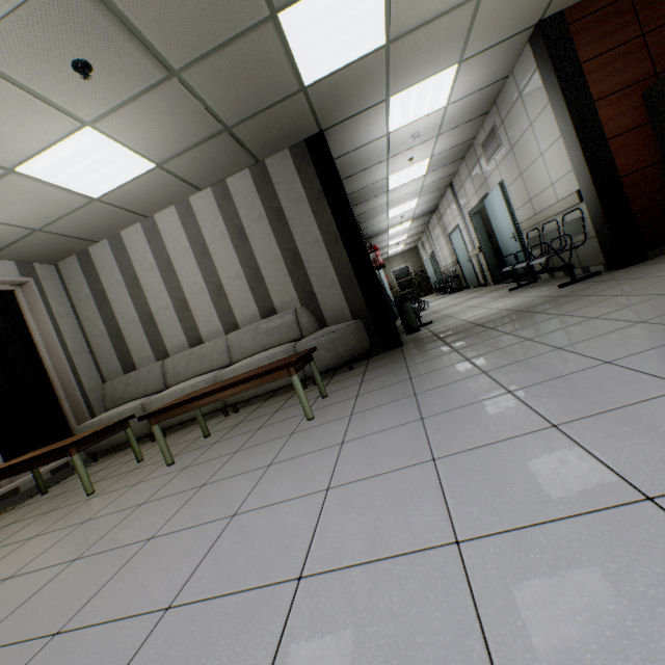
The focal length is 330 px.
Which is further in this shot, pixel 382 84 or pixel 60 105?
pixel 382 84

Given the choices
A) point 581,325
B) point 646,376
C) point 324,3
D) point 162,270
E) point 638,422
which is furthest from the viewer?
point 162,270

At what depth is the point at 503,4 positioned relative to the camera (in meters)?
3.66

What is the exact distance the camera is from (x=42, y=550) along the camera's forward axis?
2154 millimetres

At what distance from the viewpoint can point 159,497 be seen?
7.59 ft

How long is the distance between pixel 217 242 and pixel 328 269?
1814mm

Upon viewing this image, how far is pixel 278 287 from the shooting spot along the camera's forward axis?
509 centimetres

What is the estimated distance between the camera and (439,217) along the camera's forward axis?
13.1 meters

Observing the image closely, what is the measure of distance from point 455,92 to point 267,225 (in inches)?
139

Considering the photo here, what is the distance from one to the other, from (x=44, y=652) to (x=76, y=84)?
3.71 meters

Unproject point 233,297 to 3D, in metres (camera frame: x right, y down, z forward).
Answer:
(-1.56, -0.55, 5.23)

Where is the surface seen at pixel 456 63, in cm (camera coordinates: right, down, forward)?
(165, -356, 441)

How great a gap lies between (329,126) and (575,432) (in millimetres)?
4862

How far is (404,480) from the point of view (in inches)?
53.7

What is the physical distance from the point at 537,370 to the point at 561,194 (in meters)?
4.40

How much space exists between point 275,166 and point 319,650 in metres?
5.29

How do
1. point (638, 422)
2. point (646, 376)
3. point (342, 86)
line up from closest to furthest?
point (638, 422) < point (646, 376) < point (342, 86)

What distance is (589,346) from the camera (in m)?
2.06

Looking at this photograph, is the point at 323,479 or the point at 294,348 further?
the point at 294,348

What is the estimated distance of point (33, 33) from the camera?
7.50ft

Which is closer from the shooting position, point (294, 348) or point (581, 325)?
point (581, 325)

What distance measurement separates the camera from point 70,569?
1717 millimetres

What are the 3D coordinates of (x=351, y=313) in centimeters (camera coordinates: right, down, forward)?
(29, -29, 495)
